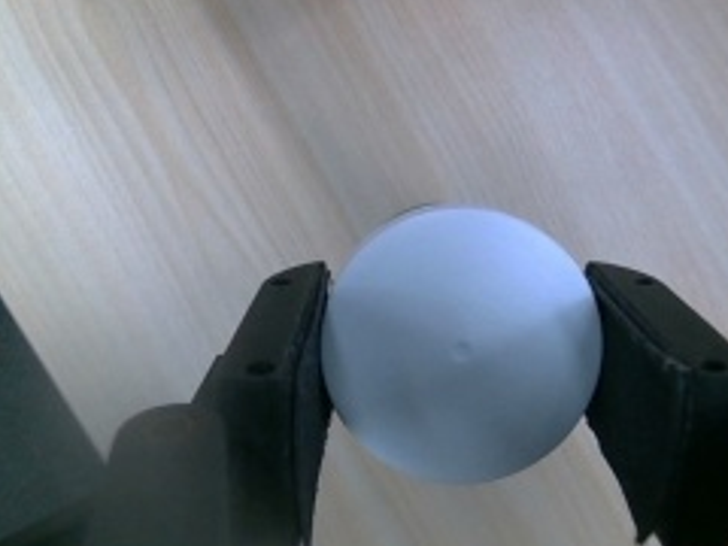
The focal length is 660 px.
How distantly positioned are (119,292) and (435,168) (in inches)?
4.08

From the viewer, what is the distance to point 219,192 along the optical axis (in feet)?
0.647

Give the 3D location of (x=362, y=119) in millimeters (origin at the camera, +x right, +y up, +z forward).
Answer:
(0, 44, 188)

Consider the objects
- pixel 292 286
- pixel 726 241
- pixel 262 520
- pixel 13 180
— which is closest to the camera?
pixel 262 520

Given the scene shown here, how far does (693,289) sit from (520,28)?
0.088m

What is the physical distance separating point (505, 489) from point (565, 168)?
10.0 centimetres

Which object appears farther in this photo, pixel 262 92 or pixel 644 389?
pixel 262 92

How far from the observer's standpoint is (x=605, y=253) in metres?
0.186

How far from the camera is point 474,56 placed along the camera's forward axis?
0.594ft

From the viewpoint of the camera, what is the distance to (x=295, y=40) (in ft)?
0.613

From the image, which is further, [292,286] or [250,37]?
[250,37]

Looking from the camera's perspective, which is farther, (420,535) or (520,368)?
(420,535)

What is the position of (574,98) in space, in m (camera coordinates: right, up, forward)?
(0.058, 0.048, 0.179)

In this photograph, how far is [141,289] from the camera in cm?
20.5

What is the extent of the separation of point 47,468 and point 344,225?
190mm

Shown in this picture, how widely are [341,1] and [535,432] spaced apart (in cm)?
13.8

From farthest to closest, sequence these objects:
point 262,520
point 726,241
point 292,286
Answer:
point 726,241 > point 292,286 > point 262,520

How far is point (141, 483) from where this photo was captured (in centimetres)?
6.1

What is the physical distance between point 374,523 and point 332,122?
0.411ft

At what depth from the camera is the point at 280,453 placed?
0.245ft

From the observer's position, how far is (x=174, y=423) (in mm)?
71

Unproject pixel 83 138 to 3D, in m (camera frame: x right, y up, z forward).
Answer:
(-0.083, 0.040, 0.200)

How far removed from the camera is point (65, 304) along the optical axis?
209mm
